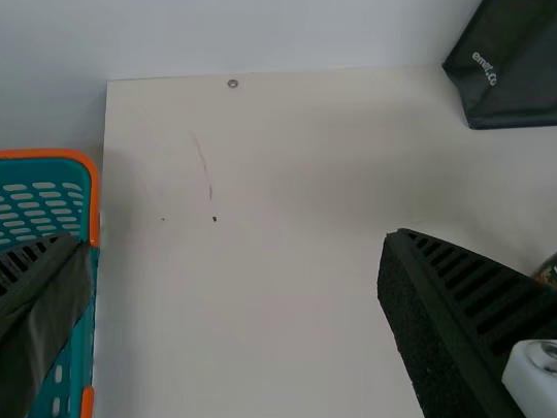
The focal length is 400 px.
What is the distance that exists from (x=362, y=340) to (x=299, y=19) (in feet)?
1.26

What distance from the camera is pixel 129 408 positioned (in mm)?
363

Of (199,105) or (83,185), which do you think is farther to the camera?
(199,105)

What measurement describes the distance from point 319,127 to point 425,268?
0.45 meters

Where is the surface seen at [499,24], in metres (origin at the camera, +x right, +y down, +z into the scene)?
(0.264, -0.221, 0.486)

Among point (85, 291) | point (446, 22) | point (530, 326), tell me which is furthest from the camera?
point (446, 22)

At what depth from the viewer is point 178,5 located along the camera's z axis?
45.3cm

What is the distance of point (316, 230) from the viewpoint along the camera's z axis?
0.46 m

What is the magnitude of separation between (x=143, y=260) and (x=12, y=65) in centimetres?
30.6

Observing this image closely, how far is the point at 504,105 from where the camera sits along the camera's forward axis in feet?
1.75

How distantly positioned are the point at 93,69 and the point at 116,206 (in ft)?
0.65

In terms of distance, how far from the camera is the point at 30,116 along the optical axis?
56.3 cm

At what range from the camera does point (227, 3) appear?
461mm

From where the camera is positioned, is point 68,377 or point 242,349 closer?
point 242,349

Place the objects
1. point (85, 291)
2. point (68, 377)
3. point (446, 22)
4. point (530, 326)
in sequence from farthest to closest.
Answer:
point (446, 22) > point (68, 377) > point (85, 291) > point (530, 326)

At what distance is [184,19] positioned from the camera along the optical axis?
18.47 inches

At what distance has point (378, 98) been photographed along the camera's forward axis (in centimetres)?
56.5

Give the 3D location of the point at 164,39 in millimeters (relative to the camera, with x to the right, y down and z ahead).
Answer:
(-142, -210, 490)

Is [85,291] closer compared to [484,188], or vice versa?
[85,291]

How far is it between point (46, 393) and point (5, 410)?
0.51 meters

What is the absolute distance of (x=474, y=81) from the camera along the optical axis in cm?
54.1

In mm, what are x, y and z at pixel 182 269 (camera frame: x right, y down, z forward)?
(-103, 65, 427)

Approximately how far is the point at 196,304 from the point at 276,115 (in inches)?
10.54
